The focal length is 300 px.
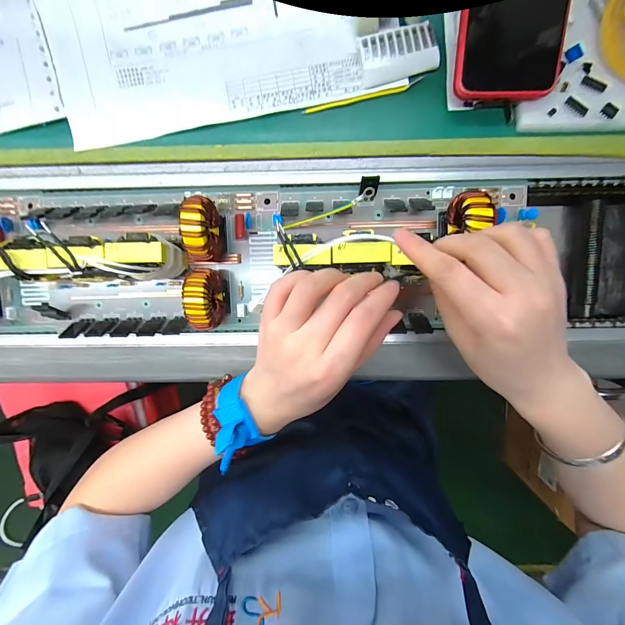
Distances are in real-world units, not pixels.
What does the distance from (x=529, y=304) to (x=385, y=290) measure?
0.074 meters

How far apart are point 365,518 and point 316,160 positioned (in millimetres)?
294

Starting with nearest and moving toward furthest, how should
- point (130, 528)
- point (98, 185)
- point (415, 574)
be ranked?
point (415, 574) → point (130, 528) → point (98, 185)

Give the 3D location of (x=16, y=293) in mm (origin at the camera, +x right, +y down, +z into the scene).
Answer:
(-289, -19, 290)

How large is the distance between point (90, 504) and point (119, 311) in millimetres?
164

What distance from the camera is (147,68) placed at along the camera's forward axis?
0.255m

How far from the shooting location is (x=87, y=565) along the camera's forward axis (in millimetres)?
200

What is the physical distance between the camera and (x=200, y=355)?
285 mm

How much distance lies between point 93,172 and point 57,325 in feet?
0.502

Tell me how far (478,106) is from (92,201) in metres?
0.354

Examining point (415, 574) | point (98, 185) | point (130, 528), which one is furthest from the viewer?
point (98, 185)

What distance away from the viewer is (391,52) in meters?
0.239

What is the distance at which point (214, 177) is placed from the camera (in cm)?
26.8

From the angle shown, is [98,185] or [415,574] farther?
[98,185]

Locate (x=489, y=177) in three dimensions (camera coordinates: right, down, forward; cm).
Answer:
(16.0, -12.1, 26.9)

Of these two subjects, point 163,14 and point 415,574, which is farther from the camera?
point 163,14

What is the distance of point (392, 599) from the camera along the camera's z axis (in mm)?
179

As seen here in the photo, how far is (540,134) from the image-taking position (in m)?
0.248

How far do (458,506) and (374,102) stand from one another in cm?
77.3

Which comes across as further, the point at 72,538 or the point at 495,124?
the point at 495,124

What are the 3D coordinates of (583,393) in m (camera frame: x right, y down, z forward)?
(0.173, 0.052, 0.190)

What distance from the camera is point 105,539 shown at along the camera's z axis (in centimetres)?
21.8

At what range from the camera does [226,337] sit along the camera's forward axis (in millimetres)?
290
